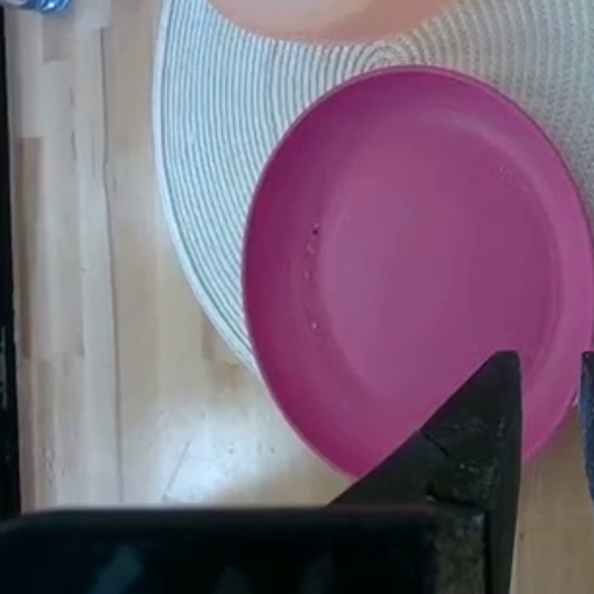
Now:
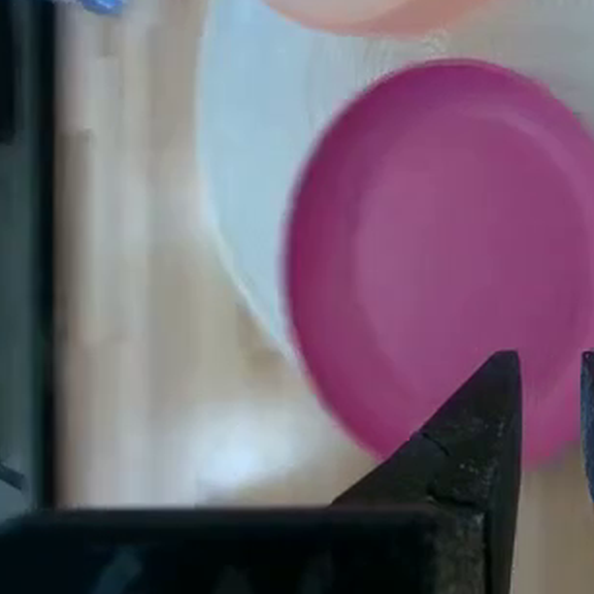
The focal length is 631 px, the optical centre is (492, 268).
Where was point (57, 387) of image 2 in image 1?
[15, 401]
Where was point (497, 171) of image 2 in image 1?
[460, 180]
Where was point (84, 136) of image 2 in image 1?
[36, 142]
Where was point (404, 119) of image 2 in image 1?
[364, 126]
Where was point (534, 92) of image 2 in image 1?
[495, 99]
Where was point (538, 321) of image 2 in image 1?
[504, 332]
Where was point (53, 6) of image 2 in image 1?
[1, 9]
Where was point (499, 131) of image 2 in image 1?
[461, 138]
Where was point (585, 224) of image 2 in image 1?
[549, 233]
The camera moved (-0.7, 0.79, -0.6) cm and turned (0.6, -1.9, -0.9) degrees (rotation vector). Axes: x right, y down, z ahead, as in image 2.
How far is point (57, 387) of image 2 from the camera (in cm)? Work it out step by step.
Match in image 1: (15, 401)
Lens distortion: too large to triangulate
Estimated depth ≈ 52.8 cm
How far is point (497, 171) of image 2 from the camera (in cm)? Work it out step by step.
Match in image 1: (460, 180)
Lens distortion: small
With the camera's turn undone = (460, 180) rotated by (-0.6, 1.9, 0.9) degrees = (482, 186)
Disparity in x = 482 − 497 = -15 px
Pixels from centre = 482 − 492 = -10 px
Depth = (focal length × move right − pixels from centre × move ahead) ÷ disparity = (631 × (-0.7) − (-10) × (-0.6)) ÷ (-15) = (-441.7 − 6) ÷ (-15) = -447.7 ÷ (-15) = 29.8 cm
